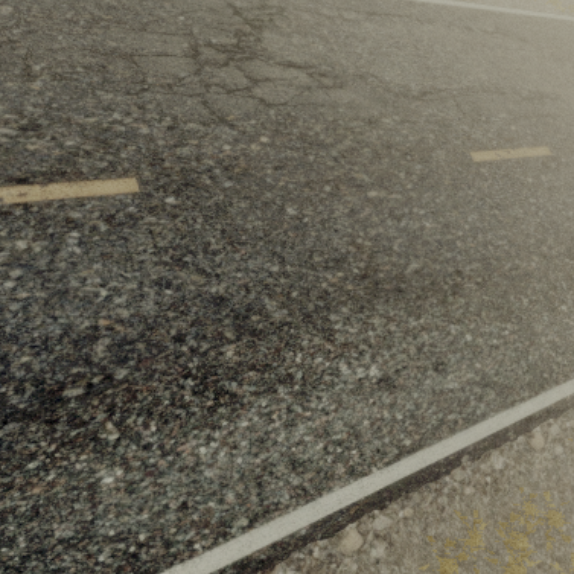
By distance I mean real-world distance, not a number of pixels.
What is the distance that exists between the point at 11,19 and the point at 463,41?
24.5 feet

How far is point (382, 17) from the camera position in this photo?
28.0 ft

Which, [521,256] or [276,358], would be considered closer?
[276,358]

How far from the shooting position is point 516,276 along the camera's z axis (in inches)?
273

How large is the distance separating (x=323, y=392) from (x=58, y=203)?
3.19 metres

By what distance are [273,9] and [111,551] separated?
7292 millimetres

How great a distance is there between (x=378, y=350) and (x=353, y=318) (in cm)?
45

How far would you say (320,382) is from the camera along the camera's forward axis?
16.4ft

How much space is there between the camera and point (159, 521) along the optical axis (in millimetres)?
3889

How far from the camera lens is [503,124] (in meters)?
8.43

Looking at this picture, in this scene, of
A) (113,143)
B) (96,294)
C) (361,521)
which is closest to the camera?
(96,294)

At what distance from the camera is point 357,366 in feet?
17.2

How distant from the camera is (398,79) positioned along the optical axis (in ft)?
25.6

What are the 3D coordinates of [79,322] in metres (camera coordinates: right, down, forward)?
(-1.83, 0.32, 4.27)

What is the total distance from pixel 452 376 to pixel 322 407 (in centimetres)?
183

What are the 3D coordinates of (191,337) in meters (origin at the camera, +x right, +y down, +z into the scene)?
(-0.92, 0.49, 4.63)

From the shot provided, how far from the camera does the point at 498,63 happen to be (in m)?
9.36

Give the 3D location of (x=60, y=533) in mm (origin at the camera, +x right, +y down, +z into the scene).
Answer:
(-1728, 1884, 3584)

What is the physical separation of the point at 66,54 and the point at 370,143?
12.8 ft

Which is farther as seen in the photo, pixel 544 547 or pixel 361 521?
pixel 544 547

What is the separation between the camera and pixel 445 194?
7.03 m

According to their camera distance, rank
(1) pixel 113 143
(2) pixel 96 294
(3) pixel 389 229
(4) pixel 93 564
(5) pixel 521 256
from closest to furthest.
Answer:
(4) pixel 93 564 < (2) pixel 96 294 < (1) pixel 113 143 < (3) pixel 389 229 < (5) pixel 521 256

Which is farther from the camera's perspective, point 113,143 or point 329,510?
point 113,143
